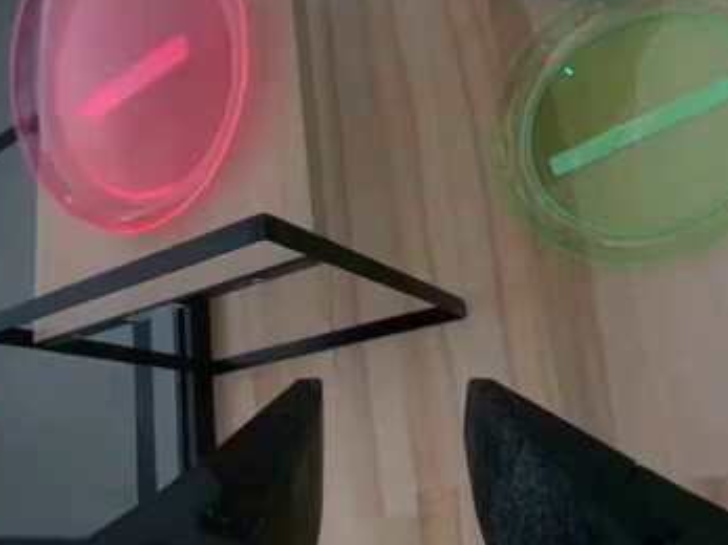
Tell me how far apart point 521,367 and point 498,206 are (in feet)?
0.31

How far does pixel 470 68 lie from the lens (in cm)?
42.5

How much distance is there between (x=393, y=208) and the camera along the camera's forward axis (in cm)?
43.6

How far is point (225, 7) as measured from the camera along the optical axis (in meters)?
0.33

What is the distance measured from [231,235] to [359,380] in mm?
191

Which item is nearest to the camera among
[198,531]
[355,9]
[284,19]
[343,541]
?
[198,531]

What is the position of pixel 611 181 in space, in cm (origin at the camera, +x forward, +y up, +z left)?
(36.5, 4.8, -13.1)

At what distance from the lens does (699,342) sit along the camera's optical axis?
0.33 meters

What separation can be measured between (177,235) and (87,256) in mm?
68

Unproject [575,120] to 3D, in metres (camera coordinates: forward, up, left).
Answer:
(0.381, 0.084, -0.117)

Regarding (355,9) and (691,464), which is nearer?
(691,464)

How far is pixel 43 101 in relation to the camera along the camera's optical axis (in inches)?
15.04

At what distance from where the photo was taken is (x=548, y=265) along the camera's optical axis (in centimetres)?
37.4

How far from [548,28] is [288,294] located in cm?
23.3

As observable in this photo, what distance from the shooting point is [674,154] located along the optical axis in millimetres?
350

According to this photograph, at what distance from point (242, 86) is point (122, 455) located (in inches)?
63.74

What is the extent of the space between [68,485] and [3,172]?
1166 mm

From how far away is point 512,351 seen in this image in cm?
37.5

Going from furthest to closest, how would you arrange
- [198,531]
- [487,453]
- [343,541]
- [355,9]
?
[355,9]
[343,541]
[487,453]
[198,531]

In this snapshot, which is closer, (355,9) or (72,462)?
(355,9)

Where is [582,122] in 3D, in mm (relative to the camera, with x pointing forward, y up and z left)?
(380, 82, -120)

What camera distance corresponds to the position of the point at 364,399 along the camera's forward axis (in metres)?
0.42

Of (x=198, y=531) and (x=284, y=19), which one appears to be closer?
(x=198, y=531)
